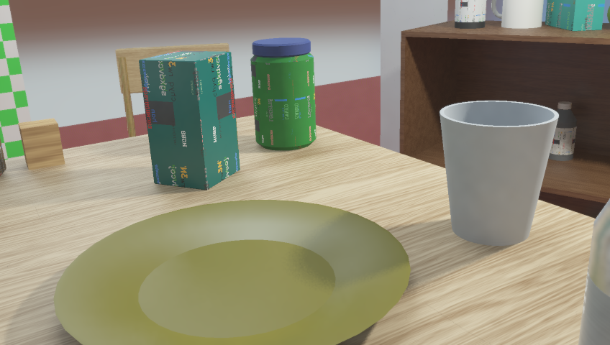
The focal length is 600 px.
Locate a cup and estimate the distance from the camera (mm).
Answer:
(495, 167), 429 mm

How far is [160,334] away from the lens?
349mm

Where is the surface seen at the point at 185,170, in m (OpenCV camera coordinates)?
(-0.118, -0.002, 0.600)

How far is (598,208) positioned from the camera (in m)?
1.53

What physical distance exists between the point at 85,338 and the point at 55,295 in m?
0.06

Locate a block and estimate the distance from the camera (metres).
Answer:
(42, 144), 0.682 metres

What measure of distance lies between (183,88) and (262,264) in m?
0.22

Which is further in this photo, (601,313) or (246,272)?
(246,272)

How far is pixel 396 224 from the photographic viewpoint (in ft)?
1.65

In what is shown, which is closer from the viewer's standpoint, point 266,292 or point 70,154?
point 266,292

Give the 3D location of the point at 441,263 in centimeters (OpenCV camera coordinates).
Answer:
(9.8, 6.5, 43.4)

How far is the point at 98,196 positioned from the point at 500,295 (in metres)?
0.39

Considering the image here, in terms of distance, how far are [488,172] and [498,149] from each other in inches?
0.75

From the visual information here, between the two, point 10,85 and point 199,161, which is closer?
point 199,161

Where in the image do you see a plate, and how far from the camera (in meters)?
(234, 277), 0.417 meters

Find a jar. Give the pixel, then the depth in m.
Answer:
(283, 93), 0.689 m

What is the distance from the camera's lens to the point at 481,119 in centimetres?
49.4

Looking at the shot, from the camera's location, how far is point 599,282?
19.9cm

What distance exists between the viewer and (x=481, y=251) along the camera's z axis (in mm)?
450

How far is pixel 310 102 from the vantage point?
0.71 metres

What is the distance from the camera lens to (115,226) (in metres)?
0.52
